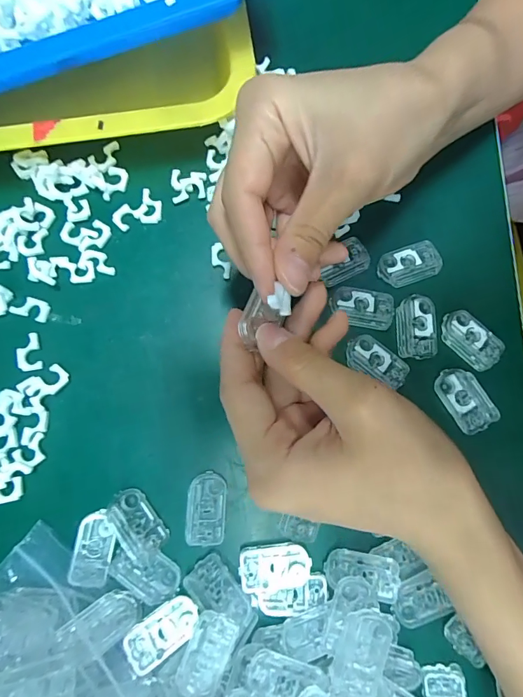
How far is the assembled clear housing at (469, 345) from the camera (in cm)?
23.0
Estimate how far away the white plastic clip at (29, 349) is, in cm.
22.8
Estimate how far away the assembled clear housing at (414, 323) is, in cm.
23.2
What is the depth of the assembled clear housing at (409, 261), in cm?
23.9
